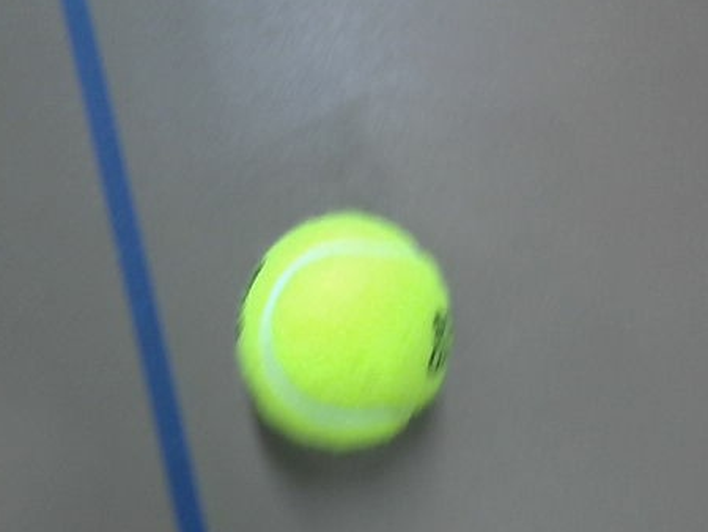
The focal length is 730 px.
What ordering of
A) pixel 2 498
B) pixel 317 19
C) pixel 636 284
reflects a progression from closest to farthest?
pixel 2 498 → pixel 636 284 → pixel 317 19

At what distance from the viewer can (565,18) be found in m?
0.284

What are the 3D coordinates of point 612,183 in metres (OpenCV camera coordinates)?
(0.094, -0.030, 0.268)

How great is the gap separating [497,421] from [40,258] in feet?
0.550

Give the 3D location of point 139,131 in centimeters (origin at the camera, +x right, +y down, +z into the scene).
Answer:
(-7.8, -4.9, 26.6)

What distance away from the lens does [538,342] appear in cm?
25.1

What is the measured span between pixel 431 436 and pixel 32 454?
0.436ft

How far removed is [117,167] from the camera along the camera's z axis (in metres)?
0.262

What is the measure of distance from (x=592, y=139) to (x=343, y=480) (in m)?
0.152

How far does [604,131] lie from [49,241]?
20.4 centimetres

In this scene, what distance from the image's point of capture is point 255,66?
0.899 ft

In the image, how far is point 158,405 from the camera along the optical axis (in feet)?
0.788

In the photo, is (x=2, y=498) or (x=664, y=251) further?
(x=664, y=251)

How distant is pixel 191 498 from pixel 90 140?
132mm

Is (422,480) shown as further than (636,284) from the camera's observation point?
No

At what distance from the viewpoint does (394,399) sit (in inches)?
8.04

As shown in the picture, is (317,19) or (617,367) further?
(317,19)

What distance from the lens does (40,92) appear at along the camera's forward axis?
268mm

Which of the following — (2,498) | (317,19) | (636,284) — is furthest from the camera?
(317,19)

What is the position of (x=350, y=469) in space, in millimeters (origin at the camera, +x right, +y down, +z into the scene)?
(-1, 67, 236)

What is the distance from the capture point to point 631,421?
0.246 metres

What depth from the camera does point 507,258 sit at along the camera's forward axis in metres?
0.258

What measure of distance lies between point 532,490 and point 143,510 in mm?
128
